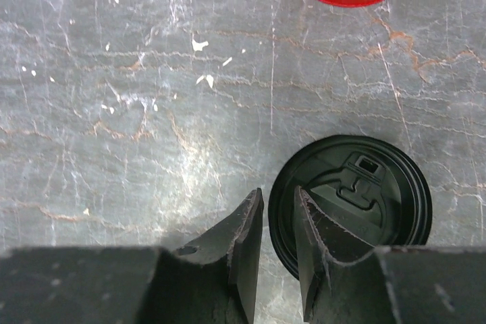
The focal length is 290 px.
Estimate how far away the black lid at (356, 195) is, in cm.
16.9
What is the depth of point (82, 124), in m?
0.203
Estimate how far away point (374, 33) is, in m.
0.195
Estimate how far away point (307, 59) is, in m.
0.197
